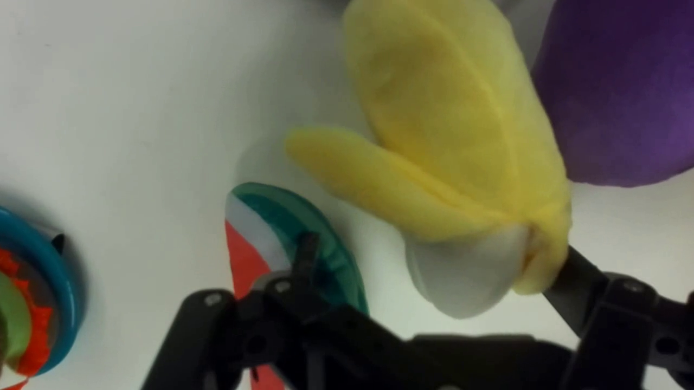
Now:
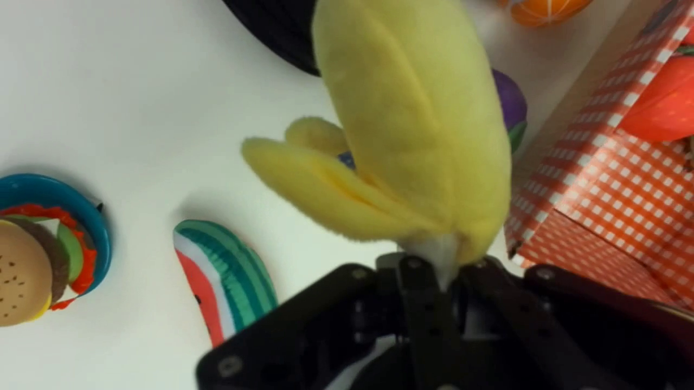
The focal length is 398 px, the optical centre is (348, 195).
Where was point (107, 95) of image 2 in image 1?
[55, 68]
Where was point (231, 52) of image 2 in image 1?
out of view
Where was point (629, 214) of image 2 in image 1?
out of view
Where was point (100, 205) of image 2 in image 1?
[58, 237]
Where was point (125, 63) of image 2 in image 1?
[76, 15]
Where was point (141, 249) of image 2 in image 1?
[125, 301]
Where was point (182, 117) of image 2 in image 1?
[167, 94]
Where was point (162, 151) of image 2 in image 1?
[142, 150]
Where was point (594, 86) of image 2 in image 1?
out of view
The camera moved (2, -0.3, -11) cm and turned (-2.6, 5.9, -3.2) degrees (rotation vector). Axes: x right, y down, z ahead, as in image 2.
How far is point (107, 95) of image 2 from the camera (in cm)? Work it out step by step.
Same point in image 1: (55, 68)
Lens distortion: small
With the camera's turn undone = (55, 68) rotated by (2.6, -5.9, 3.2) degrees = (-11, 16)
Shift in x = -11 - 107 = -118 px
Pixels from centre = -11 - 348 = -359 px
Depth = (focal length * move right - pixels from centre * move ahead) / shift = (398 * 2 - (-359) * (-11)) / (-118) = (796 - 3949) / (-118) = -3153 / (-118) = 26.7 cm
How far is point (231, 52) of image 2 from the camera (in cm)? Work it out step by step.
Same point in image 1: out of view, so can't triangulate
Estimated depth ~ 26.0 cm
